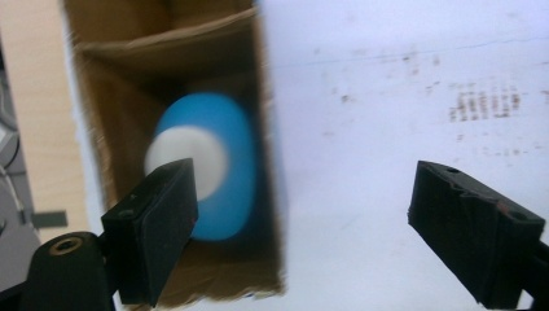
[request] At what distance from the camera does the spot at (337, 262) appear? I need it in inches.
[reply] approx. 12.7 in
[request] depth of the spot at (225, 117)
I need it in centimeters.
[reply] approx. 15.6 cm
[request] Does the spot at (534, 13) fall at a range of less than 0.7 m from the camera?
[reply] yes
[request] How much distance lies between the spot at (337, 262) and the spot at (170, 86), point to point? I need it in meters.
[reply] approx. 0.260 m
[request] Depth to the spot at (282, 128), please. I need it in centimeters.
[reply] approx. 30.8 cm
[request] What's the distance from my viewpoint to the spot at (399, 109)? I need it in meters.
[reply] approx. 0.302 m
